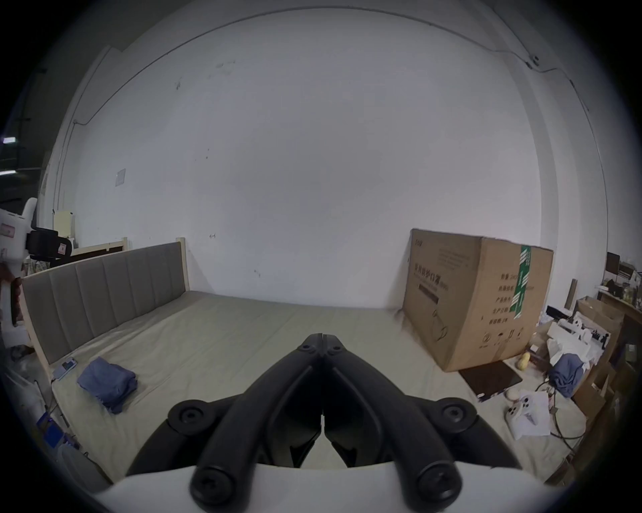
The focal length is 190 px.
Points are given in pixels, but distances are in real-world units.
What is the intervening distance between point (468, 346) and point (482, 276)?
261mm

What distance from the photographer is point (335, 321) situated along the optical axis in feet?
3.053

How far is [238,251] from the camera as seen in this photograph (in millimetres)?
1135

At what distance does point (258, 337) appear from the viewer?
2.445 ft

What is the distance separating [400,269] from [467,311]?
1.998 ft

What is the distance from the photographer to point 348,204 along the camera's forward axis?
1.040 meters

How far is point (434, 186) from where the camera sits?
972mm

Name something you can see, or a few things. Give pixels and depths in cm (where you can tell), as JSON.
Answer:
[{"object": "large cardboard box", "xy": [476, 298], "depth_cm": 46.4}, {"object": "grey padded headboard", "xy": [103, 291]}]

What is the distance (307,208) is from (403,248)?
61.0cm

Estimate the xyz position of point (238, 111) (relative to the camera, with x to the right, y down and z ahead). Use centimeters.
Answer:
(-56.2, -99.5, 97.1)

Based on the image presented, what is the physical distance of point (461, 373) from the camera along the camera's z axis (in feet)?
1.600

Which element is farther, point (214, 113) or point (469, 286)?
point (214, 113)

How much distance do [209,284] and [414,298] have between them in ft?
4.338

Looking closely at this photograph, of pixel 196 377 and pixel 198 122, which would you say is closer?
pixel 196 377

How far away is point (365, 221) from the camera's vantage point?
1.050 meters

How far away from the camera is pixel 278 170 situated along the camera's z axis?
103.2cm

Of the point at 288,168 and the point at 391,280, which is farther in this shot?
the point at 391,280

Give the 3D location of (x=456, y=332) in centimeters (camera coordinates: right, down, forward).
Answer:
(47.1, 26.1, 51.8)
